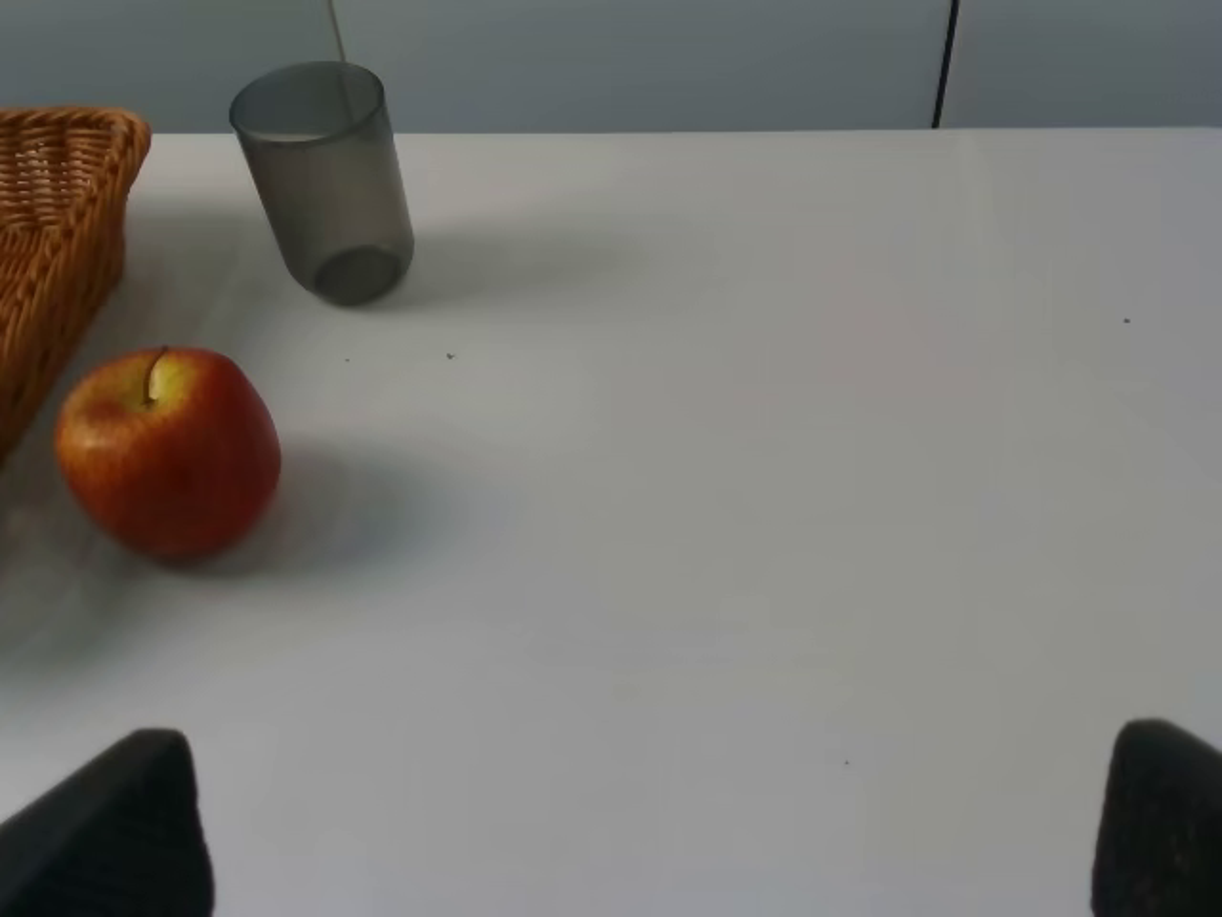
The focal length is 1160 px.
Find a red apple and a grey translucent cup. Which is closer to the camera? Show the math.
Red apple: pixel (168, 451), depth ≈ 42.5 cm
Grey translucent cup: pixel (323, 180), depth ≈ 52.2 cm
Depths: 42.5 < 52.2
Closer to the camera: red apple
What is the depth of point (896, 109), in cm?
73.0
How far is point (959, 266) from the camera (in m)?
0.57
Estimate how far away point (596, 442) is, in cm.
50.4
